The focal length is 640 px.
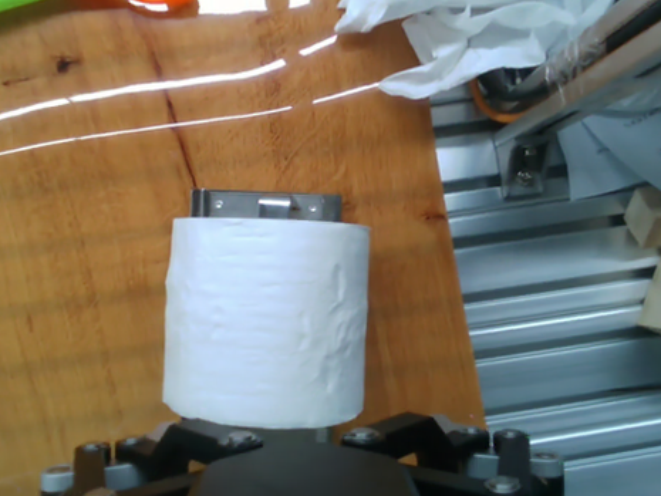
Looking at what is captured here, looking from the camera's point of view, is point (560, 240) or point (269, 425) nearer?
point (269, 425)

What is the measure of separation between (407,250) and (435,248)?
0.78 inches

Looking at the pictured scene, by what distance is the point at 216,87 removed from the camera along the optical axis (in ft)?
1.445

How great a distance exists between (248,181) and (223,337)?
0.147 meters

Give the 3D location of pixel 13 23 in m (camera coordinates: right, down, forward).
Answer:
(-0.216, -0.153, 0.432)

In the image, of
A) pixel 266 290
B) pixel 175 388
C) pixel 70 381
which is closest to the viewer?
pixel 266 290

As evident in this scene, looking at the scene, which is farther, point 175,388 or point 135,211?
point 135,211

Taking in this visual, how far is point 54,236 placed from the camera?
1.412 ft

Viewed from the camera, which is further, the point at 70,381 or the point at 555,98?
the point at 70,381

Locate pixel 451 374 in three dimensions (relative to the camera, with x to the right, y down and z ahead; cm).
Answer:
(8.3, 8.7, 44.5)

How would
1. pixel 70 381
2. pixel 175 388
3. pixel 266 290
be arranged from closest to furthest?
1. pixel 266 290
2. pixel 175 388
3. pixel 70 381

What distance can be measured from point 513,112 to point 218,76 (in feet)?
0.653

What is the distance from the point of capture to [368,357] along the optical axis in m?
0.442

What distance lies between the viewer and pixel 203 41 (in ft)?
1.445

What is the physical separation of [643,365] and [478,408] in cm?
12.0

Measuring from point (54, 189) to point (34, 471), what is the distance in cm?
18.8

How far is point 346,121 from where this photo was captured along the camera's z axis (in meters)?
0.445

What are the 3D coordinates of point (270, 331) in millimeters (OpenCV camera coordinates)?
(-30, 42, 322)

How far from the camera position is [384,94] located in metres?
0.447

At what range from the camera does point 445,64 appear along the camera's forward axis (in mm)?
425

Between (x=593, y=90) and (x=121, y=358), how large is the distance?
0.328m

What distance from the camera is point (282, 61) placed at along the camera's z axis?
0.444 m

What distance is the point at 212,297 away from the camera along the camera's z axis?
0.328 meters
